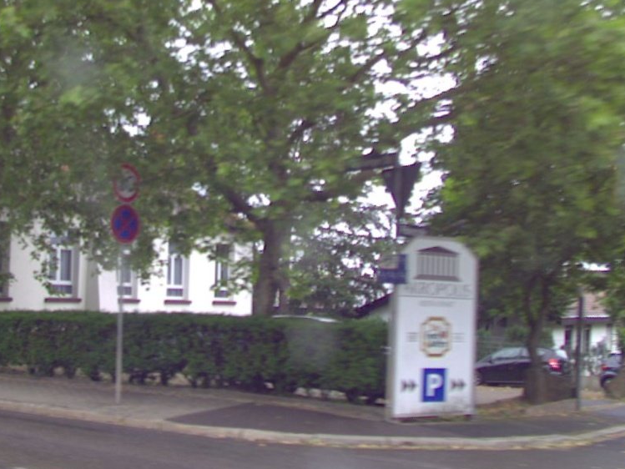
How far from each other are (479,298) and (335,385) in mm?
2426

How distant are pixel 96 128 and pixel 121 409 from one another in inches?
175

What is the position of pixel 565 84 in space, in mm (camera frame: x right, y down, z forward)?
(2287, -1323, 8250)

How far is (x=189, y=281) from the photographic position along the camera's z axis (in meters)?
33.6

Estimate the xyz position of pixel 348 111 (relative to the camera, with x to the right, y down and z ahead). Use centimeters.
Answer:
(40, -142, 1025)

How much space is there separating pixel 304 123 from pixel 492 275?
4087mm

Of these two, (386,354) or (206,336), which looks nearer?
(386,354)

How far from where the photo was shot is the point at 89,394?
14275 millimetres

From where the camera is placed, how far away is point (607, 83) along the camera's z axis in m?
8.57

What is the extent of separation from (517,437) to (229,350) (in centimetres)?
460

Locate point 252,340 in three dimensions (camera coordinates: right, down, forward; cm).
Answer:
(-97, 166, 1327)

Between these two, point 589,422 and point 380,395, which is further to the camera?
point 589,422

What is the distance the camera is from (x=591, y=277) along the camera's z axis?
15946 millimetres

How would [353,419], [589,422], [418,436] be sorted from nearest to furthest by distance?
[418,436] < [353,419] < [589,422]

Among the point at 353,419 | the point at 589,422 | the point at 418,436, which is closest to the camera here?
the point at 418,436

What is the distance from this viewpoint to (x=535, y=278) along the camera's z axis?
1617cm

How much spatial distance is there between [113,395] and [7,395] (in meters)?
2.00

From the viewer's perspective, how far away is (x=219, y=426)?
10745 mm

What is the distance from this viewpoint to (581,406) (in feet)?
53.5

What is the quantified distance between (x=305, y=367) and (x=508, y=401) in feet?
16.2

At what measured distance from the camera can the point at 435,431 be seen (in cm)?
1128

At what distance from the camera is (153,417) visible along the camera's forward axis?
1136cm

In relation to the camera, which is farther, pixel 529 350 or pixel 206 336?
pixel 529 350
